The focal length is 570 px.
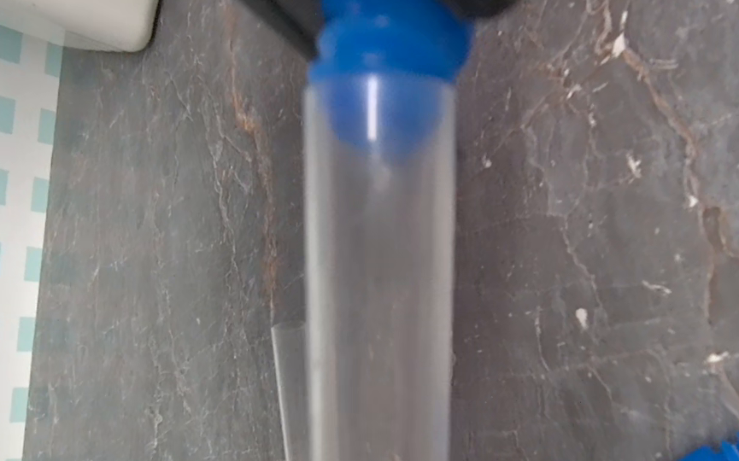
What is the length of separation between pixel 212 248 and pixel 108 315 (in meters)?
0.134

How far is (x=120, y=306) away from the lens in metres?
0.373

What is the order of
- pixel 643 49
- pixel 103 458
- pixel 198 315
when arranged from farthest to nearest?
1. pixel 103 458
2. pixel 198 315
3. pixel 643 49

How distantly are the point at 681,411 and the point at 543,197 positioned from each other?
6.7cm

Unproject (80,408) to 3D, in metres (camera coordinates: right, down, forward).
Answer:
(-0.205, 0.120, 0.397)

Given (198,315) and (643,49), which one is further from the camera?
(198,315)

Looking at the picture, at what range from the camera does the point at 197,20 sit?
353 mm

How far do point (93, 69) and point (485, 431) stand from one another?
42.7 cm

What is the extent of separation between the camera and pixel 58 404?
427 mm

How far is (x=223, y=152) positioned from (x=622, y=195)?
0.212 meters

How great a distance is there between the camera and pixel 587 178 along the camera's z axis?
165 mm

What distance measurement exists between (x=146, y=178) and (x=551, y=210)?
282 millimetres

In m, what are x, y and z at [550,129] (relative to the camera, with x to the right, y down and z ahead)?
(0.054, -0.027, 0.176)

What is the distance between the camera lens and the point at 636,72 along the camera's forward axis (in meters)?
0.161

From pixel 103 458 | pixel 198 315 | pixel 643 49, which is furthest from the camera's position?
pixel 103 458

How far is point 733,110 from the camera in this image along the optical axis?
0.466ft

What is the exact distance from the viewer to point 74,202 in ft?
1.504

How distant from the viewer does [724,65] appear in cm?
14.6

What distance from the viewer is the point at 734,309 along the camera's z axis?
5.23 inches

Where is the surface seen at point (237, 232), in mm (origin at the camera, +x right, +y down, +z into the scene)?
(-65, 3, 287)

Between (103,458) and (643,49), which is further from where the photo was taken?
(103,458)

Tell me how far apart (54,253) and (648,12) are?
46.8cm
